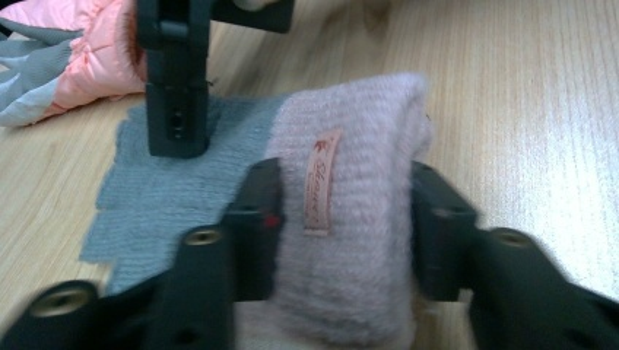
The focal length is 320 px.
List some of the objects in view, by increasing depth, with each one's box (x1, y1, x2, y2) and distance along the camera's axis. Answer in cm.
pink and gray fabric: [80, 73, 432, 350], 9.3 cm
pink and gray fabric: [0, 0, 146, 127], 20.0 cm

